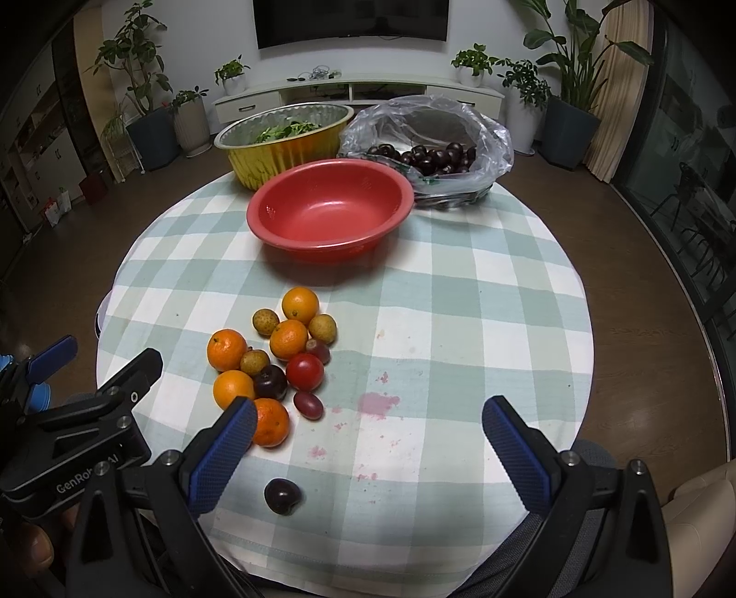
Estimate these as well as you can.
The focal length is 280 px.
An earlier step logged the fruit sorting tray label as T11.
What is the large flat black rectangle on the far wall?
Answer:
It looks like a television screen.
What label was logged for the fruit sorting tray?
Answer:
The fruit sorting tray label was logged as T11.
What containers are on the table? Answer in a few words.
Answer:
Red bowl, gold basin, clear plastic bag
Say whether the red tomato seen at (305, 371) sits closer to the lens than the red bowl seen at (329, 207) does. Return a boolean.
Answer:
true
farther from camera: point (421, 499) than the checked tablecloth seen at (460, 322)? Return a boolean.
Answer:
false
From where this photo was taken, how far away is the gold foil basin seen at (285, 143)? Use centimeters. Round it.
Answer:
Roughly 33 centimeters.
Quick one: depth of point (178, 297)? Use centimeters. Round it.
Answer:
Roughly 30 centimeters.
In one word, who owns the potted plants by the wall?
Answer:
Unknown
